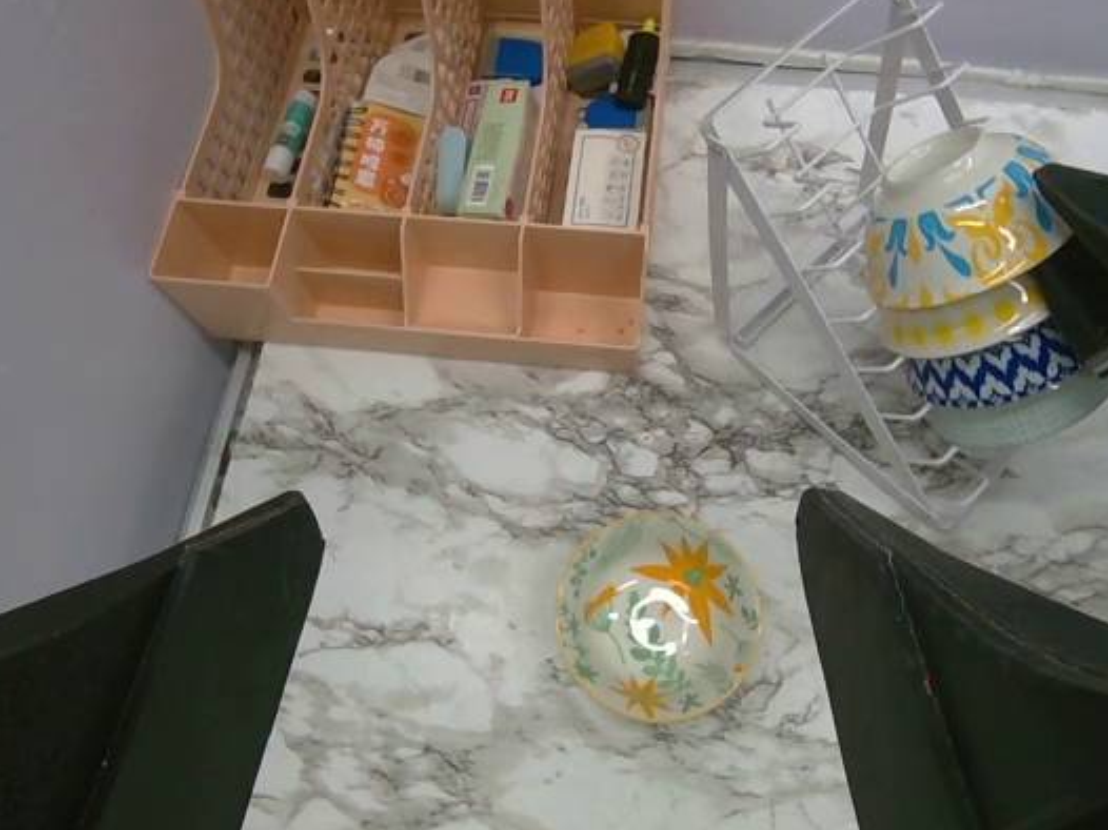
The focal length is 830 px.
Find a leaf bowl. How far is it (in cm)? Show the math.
Position in the image: (658, 618)
Edge pixels: (659, 512), (659, 723)
Size in the image = 723 − 512 = 211 px
Physical size ≈ 12.2 cm
Depth = focal length × physical size / size in the image = 830 × 12.2 / 211 = 48.0 cm
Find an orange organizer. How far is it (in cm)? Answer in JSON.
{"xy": [424, 268], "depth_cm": 58.9}
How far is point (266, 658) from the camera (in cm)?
12.6
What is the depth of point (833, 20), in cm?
66.5
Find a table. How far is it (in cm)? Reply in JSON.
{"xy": [550, 437], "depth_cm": 58.4}
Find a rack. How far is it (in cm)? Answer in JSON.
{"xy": [717, 247], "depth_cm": 50.7}
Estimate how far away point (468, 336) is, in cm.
56.9
